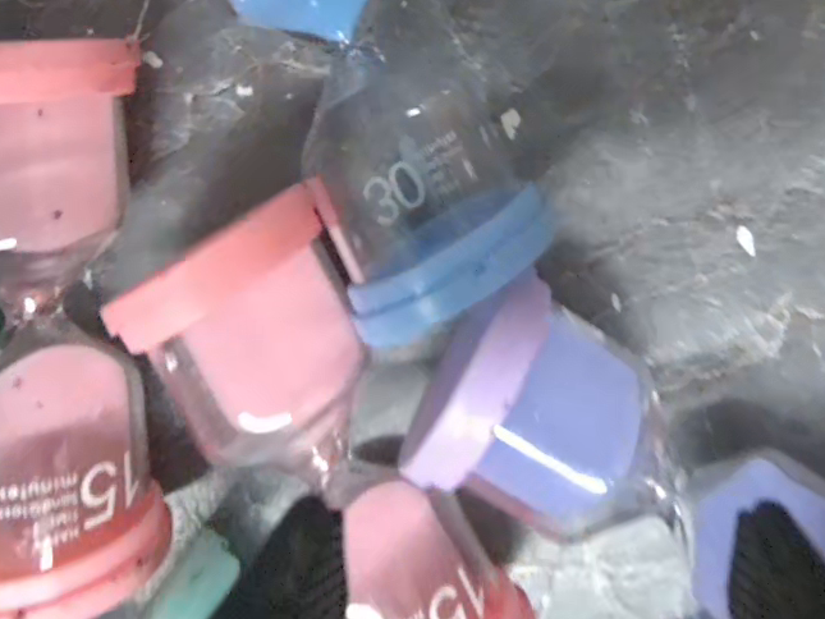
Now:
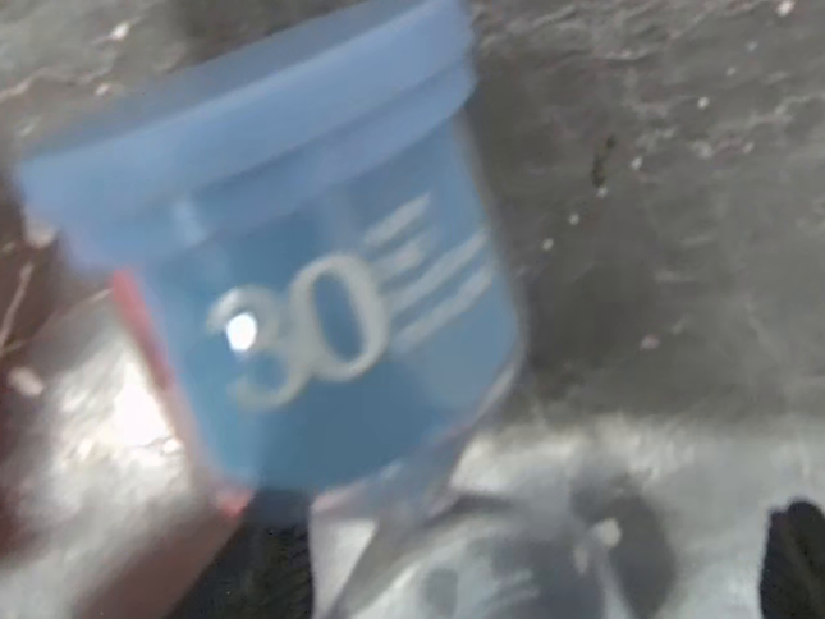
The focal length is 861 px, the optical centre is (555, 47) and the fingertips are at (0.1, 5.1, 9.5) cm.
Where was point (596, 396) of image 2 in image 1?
[491, 27]
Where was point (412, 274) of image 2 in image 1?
out of view
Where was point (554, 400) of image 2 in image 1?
[466, 33]
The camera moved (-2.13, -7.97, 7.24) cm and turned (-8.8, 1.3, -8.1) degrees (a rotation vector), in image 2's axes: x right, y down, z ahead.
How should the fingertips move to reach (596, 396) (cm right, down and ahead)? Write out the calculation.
Same point in image 1: (491, 27)
Lens distortion: small
Without the rotation = (491, 27) rotated by (8.8, -1.3, 8.1) degrees = (483, -117)
Parallax in y = -117 − 396 = -513 px
Pixels from centre = -117 − 47 = -164 px
Depth = (focal length × move down − pixels from centre × move ahead) ÷ parallax = (861 × (-7.97) − (-164) × 7.24) ÷ (-513) = (-6862.17 − (-1187.36)) ÷ (-513) = -5674.81 ÷ (-513) = 11.1 cm
Right of the camera ≈ 0.5 cm
Down from the camera ≈ 4.2 cm
Offset = (right, down, depth) − fingertips = (0.5, 4.2, 11.1) − (0.1, 5.1, 9.5) = (0.4, -0.9, 1.6) cm
Between the fingers? no
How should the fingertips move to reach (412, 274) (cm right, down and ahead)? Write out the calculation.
Same point in image 1: out of view, so can't triangulate
Depth ≈ 8.1 cm
Right of the camera = (x − centre x) × depth ÷ focal length = (412 − 555) × 8.1 ÷ 861 = -1.3 cm
Down from the camera = (y − centre y) × depth ÷ focal length = (274 − 47) × 8.1 ÷ 861 = 2.1 cm
Offset = (right, down, depth) − fingertips = (-1.3, 2.1, 8.1) − (0.1, 5.1, 9.5) = (-1.4, -3.0, -1.4) cm
Between the fingers? no
